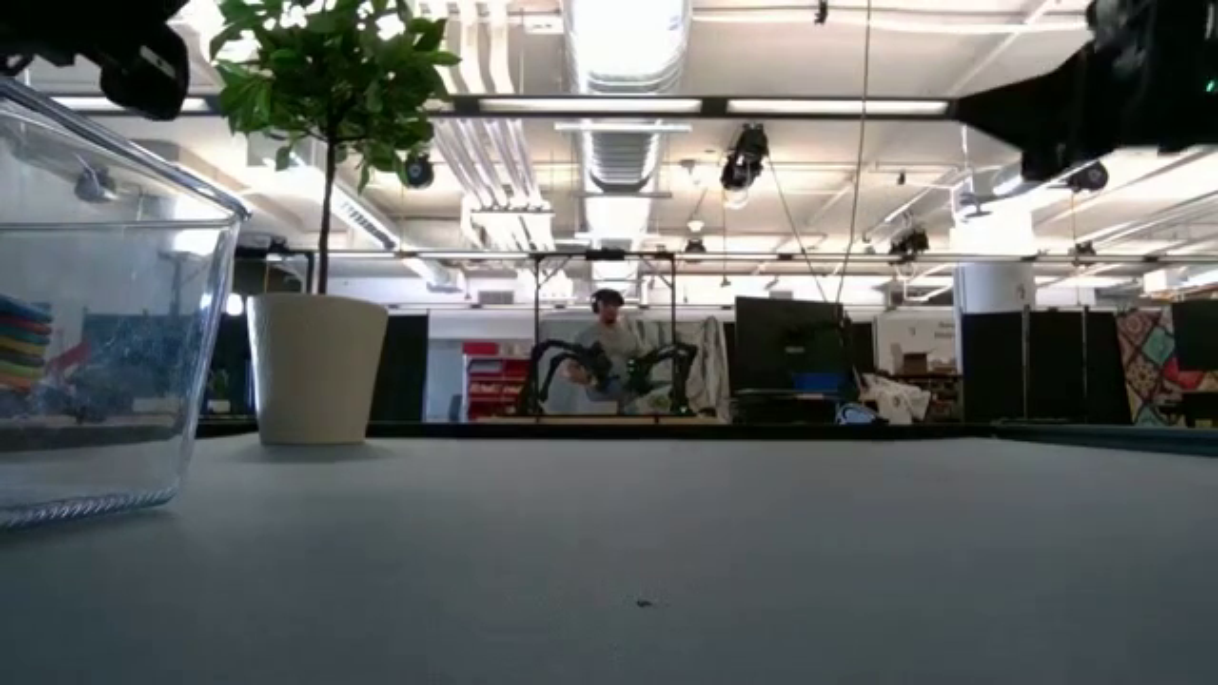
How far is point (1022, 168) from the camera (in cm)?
50.3
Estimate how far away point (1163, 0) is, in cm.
32.7
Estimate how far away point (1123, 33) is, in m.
0.41
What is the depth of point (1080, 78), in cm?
39.3
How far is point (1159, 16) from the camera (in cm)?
32.8
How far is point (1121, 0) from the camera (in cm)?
39.9
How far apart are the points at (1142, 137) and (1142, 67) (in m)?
0.07
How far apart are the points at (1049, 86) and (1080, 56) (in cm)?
2.2
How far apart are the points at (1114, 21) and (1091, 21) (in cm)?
2.5
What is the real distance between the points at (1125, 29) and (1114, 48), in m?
0.02
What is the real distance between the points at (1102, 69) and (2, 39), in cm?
64.6
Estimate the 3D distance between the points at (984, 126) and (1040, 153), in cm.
4.8
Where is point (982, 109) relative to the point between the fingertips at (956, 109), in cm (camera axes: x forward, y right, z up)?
-1.4, 1.1, -0.5
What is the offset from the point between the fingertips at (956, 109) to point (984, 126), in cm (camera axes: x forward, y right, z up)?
-0.1, 1.9, -1.2
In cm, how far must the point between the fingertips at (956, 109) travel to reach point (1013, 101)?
3.4
